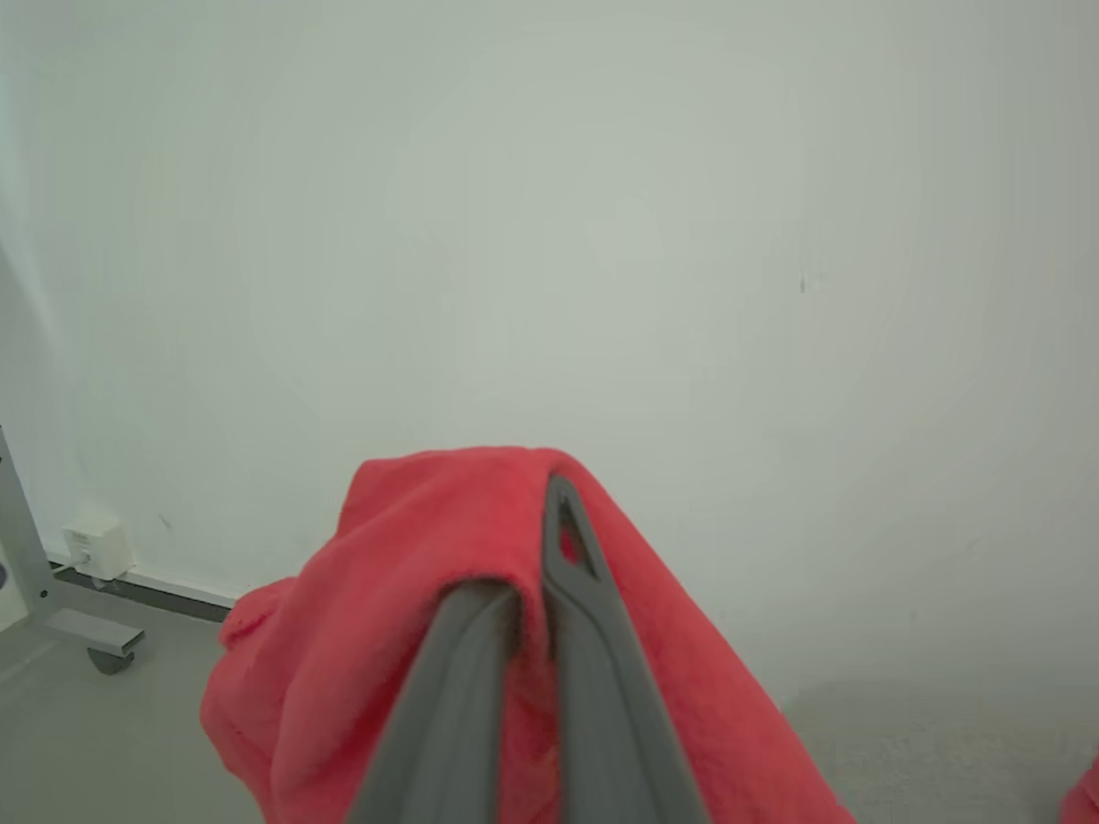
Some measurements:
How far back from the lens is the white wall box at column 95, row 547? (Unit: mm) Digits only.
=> 886
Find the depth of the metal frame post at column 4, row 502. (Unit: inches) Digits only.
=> 29.1
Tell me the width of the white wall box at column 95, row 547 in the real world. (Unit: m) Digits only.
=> 0.097
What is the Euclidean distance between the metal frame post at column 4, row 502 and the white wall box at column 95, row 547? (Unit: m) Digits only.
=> 0.170
